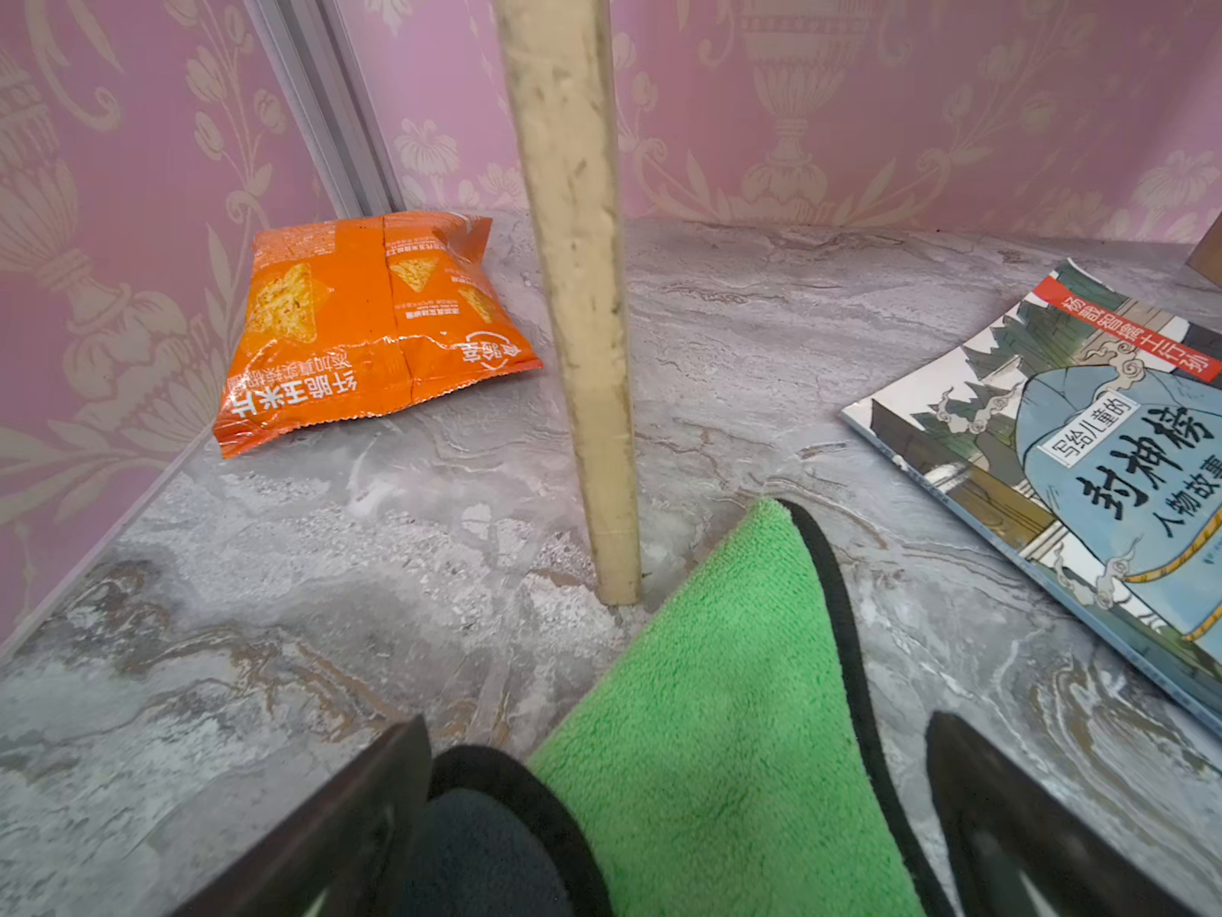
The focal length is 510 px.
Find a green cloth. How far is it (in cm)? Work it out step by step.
Position in the image: (701, 766)
Endpoints: (558, 796), (847, 705)
Size in the image = √((847 − 558)² + (796 − 705)²) = 303 px
Actual size ≈ 8.2 cm
Distance from the camera = focal length × actual size ÷ size in the image = 510 × 8.2 ÷ 303 = 13.8 cm
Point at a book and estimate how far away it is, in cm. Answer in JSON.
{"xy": [1190, 485], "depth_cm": 20.6}
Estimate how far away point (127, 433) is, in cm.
25.3
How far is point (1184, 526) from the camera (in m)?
0.19
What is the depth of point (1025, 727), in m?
0.16
